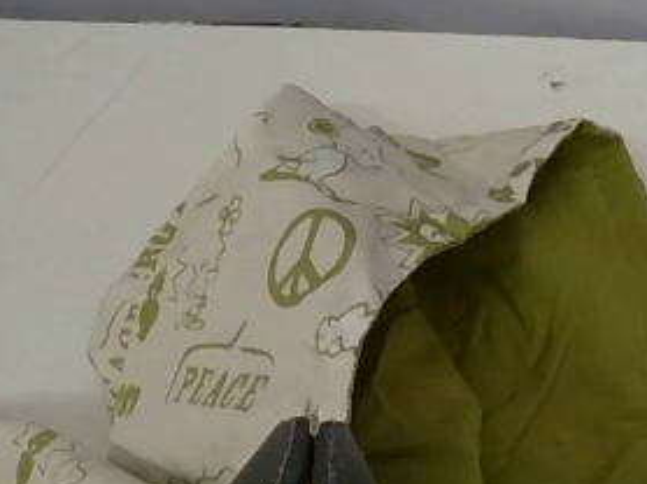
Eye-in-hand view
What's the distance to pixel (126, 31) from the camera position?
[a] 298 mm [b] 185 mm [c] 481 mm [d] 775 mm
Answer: c
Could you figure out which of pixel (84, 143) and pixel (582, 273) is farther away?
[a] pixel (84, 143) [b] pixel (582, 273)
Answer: a
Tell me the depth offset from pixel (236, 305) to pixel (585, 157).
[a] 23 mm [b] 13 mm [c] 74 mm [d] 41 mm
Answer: c
